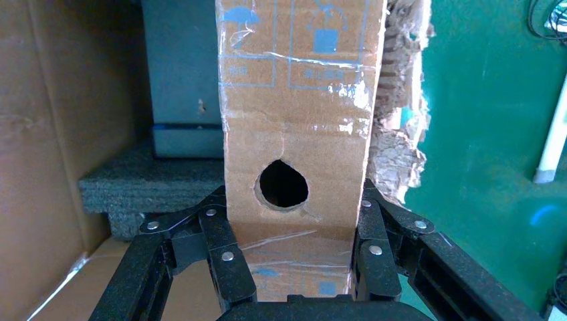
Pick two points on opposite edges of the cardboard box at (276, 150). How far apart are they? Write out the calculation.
Physical size ≈ 4.8 cm
Edge pixels: (224, 150), (367, 150)
Size in pixels = 367 − 224 = 143 px
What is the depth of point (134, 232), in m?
0.323
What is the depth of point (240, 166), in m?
0.102
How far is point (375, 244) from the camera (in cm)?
9.5
